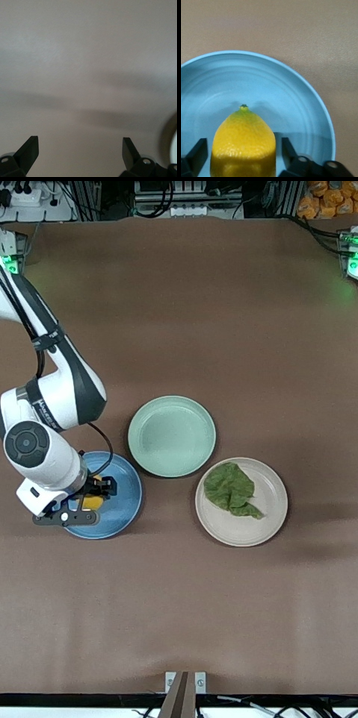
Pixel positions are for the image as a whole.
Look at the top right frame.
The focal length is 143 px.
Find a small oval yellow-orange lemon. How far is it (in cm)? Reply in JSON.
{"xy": [243, 145], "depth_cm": 10.9}
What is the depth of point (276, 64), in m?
0.128
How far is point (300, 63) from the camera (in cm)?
15.3
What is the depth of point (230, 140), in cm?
11.2
